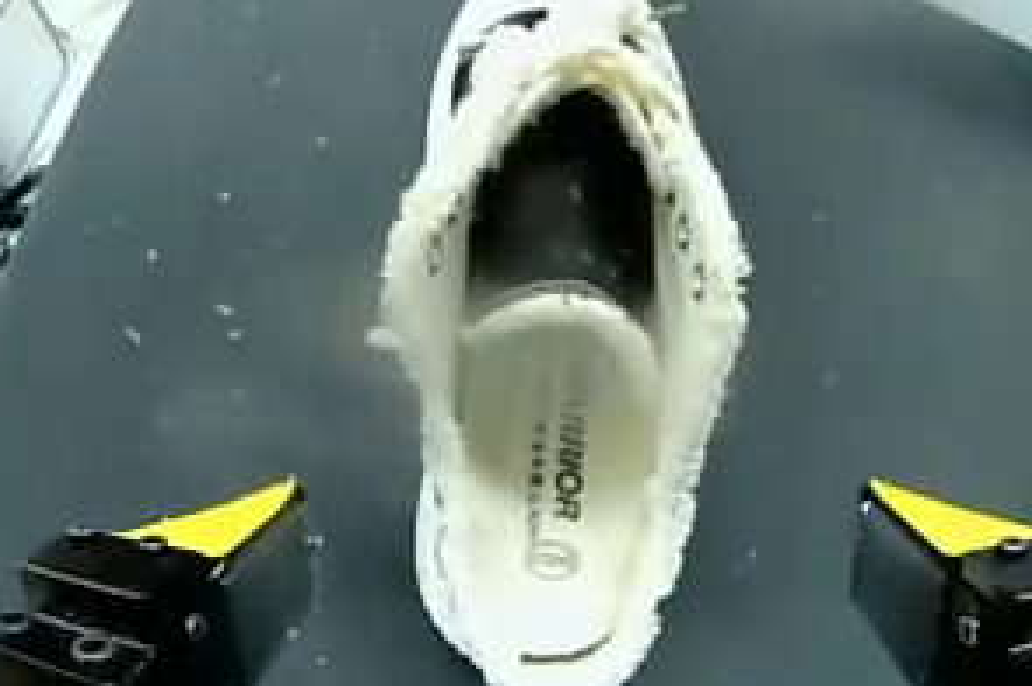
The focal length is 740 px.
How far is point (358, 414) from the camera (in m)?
0.24
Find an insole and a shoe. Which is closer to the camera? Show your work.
Insole: pixel (561, 432), depth ≈ 22.6 cm
Shoe: pixel (561, 309), depth ≈ 19.1 cm
Depths: 19.1 < 22.6
Closer to the camera: shoe
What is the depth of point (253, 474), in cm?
22.4
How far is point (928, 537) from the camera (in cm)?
8.2
